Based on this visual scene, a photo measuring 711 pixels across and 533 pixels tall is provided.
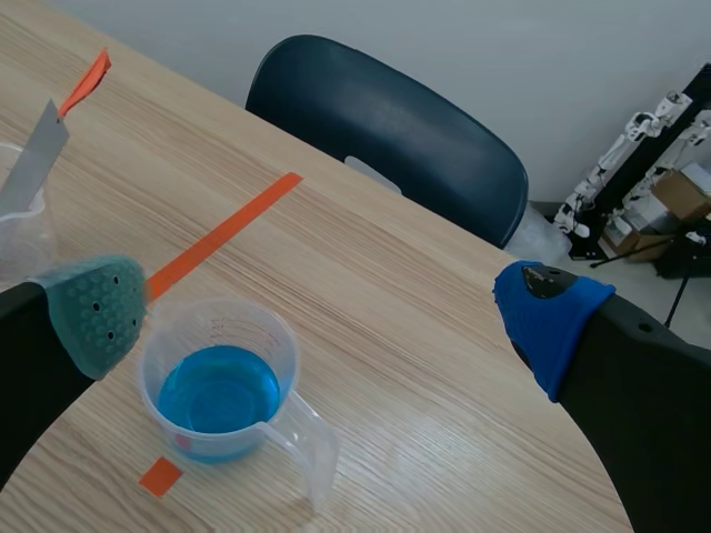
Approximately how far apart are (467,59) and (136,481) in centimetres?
127.6

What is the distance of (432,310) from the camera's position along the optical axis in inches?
17.35

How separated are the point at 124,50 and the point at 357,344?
1.767ft

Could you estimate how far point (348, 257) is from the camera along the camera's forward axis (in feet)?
1.50

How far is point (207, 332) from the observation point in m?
0.30

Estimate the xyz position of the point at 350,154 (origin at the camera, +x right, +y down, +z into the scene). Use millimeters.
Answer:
(-17, -156, 621)

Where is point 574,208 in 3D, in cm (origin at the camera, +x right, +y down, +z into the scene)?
(80.5, -21.3, 163.7)

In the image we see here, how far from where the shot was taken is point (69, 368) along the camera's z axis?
8.7 cm

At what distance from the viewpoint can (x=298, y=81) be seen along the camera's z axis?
62.1cm

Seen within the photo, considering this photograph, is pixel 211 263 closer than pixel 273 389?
No

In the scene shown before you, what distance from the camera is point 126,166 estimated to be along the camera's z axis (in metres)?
0.46

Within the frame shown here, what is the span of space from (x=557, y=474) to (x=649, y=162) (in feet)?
5.05

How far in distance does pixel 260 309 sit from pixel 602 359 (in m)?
0.24

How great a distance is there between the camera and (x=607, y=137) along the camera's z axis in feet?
4.97

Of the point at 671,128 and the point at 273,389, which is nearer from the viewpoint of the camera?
the point at 273,389

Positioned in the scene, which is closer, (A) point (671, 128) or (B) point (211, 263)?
(B) point (211, 263)

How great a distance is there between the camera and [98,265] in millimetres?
92
